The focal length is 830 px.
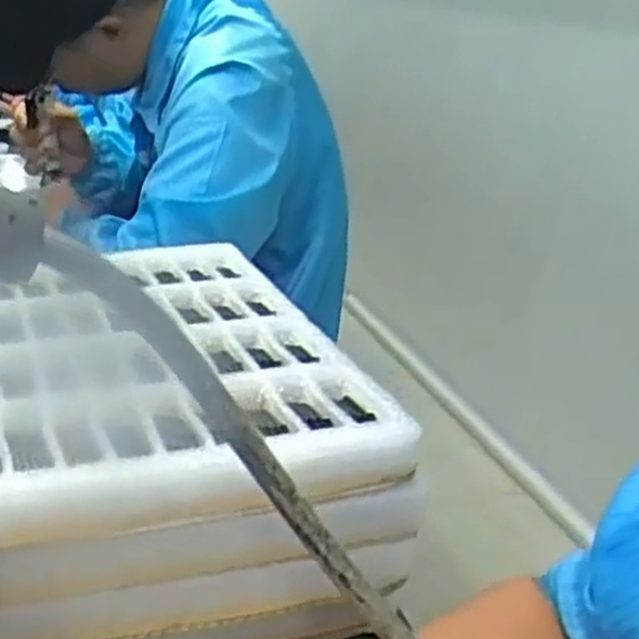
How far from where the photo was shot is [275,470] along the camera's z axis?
0.223 m

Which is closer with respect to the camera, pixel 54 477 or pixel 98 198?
pixel 54 477

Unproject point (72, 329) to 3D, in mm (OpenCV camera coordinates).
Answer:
(-158, 6, 520)

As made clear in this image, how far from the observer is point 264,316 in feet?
1.855

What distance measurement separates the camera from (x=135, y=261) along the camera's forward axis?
25.29 inches

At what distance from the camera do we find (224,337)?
1.752 feet

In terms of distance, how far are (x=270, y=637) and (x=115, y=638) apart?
8.8 centimetres

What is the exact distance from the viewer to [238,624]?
42.2 cm

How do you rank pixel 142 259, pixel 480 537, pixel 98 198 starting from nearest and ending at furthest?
pixel 142 259 → pixel 98 198 → pixel 480 537

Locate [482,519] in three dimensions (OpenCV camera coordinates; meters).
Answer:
(0.351, 0.442, 1.867)

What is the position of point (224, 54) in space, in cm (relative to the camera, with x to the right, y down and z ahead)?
(-9.9, -26.0, 86.9)

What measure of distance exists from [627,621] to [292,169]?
690mm

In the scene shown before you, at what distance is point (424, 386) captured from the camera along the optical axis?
2.102 meters

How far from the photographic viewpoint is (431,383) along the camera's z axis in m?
2.124

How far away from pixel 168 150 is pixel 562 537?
1.355 metres

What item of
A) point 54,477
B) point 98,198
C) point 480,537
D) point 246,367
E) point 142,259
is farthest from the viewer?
point 480,537

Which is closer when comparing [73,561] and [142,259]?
[73,561]

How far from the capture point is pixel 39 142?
3.383 feet

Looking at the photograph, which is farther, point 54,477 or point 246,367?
point 246,367

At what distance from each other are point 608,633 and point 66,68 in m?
0.785

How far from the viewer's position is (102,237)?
86.0 cm

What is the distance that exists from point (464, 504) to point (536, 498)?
15.0 centimetres

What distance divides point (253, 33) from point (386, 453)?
0.590m
